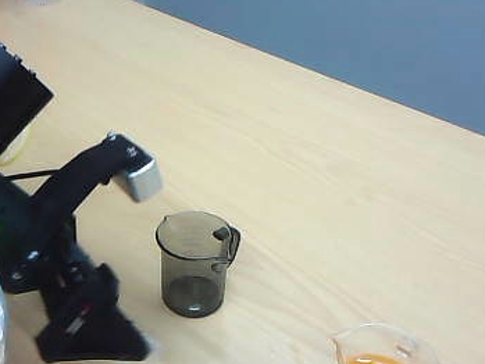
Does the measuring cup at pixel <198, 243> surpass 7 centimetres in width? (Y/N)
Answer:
N
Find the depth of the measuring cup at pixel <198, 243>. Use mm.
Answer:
489 millimetres
